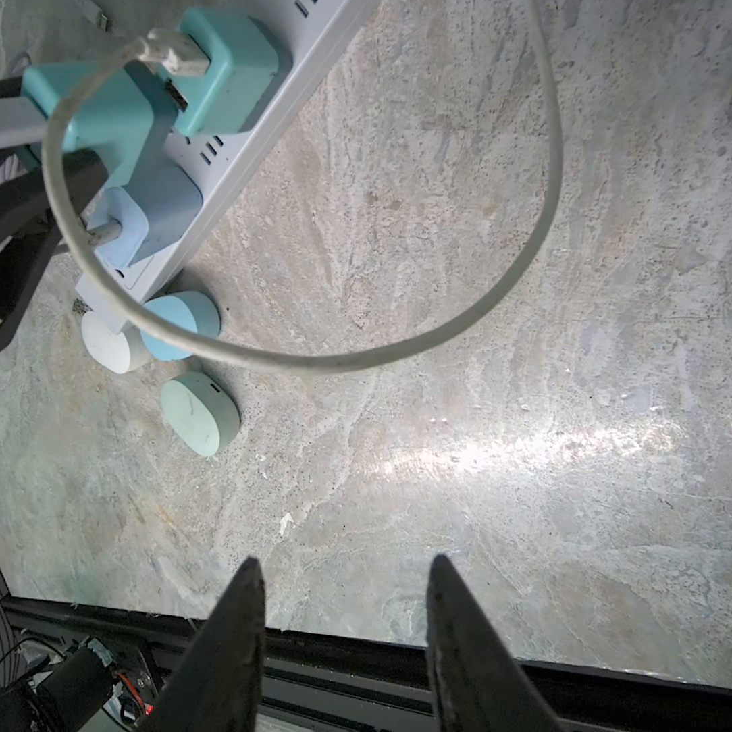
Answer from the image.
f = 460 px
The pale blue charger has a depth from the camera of 0.287 meters.
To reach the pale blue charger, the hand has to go left.
